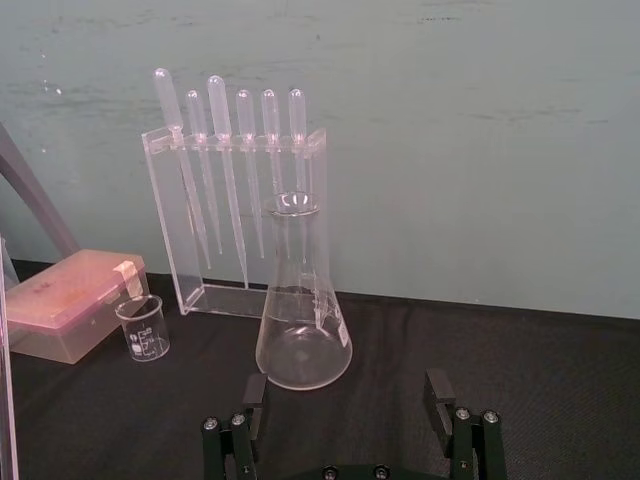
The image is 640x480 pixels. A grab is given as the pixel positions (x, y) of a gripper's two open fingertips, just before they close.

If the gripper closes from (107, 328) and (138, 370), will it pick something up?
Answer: No

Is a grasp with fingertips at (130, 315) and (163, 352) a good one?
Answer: Yes

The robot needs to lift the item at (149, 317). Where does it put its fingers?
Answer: [[115, 348], [179, 325]]

